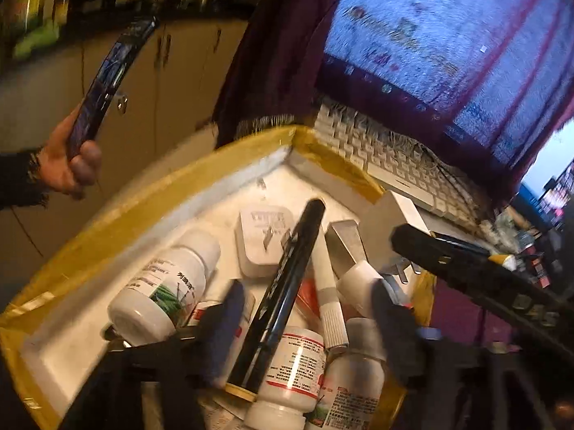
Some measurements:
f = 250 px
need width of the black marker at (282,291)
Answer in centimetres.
Approximately 1.6 cm.
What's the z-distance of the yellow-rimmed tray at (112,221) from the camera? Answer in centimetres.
Approximately 10.5 cm.
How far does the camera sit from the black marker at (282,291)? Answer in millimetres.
Approximately 129 mm.
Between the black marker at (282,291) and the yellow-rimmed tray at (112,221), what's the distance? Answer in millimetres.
Approximately 101 mm.
